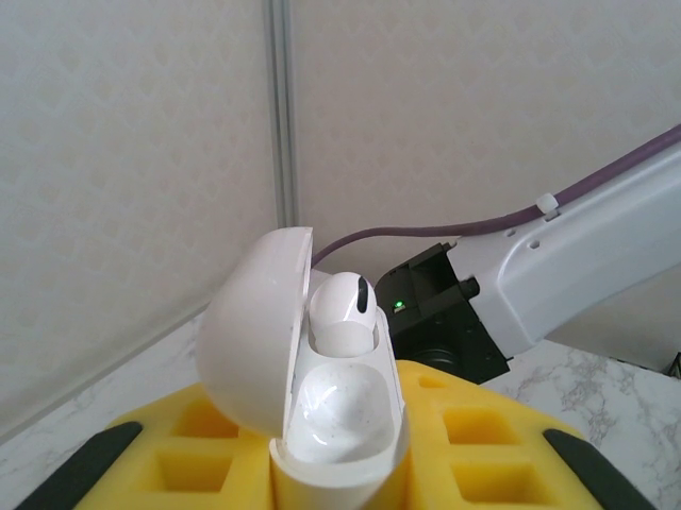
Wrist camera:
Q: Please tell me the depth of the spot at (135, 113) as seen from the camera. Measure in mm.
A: 554 mm
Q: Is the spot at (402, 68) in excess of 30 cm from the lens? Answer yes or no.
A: yes
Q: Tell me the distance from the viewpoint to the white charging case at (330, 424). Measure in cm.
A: 6.7 cm
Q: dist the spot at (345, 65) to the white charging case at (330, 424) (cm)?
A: 74.7 cm
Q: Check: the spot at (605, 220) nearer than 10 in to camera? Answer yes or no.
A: yes
